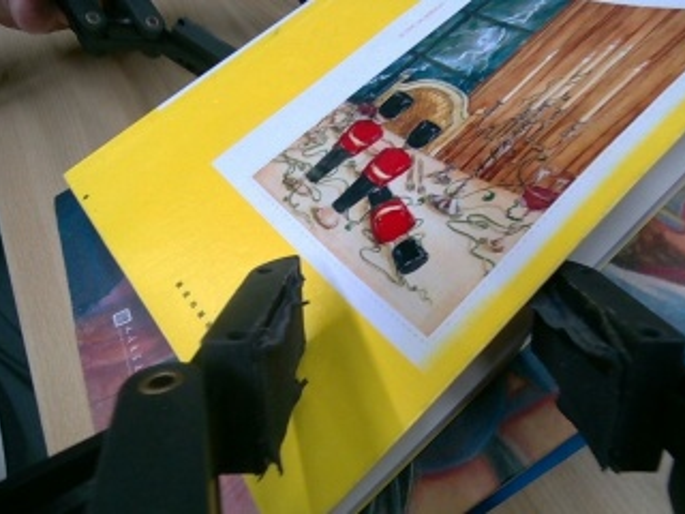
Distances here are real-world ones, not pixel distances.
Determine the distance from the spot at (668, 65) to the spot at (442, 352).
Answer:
Roughly 10.0 centimetres.
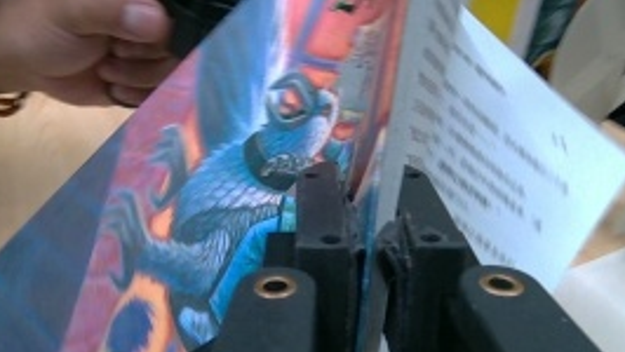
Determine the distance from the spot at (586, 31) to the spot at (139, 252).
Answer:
Roughly 32.2 centimetres.
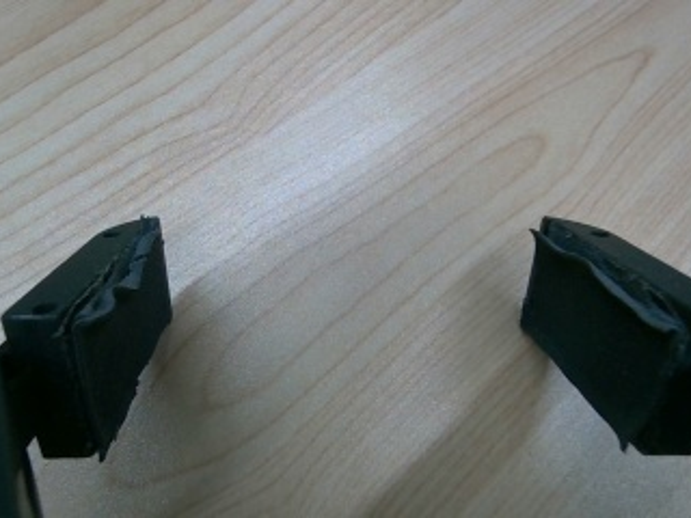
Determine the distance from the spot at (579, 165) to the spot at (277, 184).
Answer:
Roughly 7.6 centimetres.
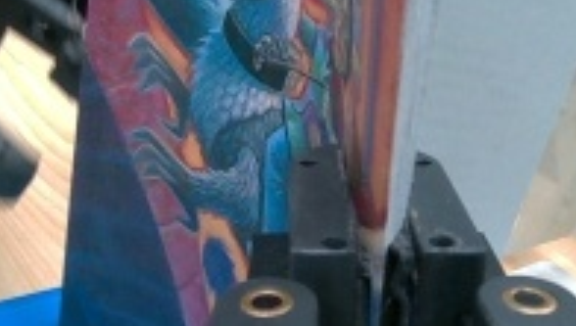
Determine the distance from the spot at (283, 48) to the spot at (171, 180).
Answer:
Roughly 6.5 centimetres.
